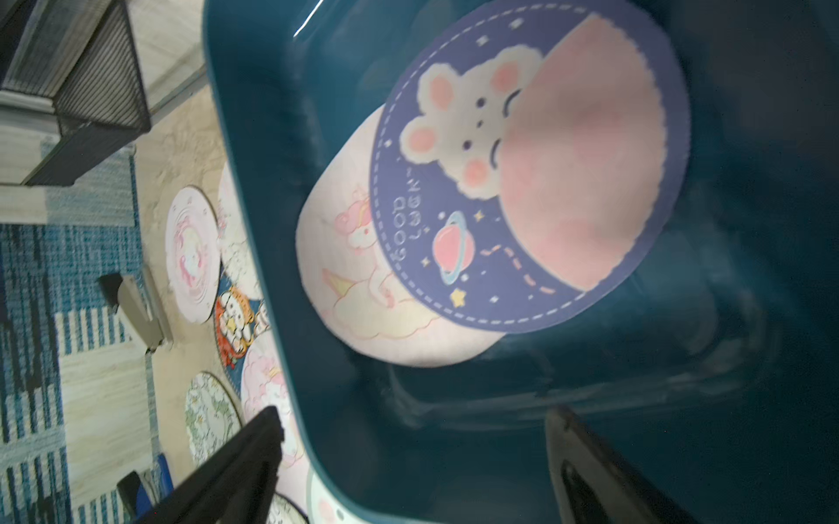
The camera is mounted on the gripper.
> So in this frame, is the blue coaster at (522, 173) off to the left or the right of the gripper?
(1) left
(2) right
2
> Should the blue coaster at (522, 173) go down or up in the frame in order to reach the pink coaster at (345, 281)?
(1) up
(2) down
2
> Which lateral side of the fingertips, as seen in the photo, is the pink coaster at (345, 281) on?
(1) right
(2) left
2
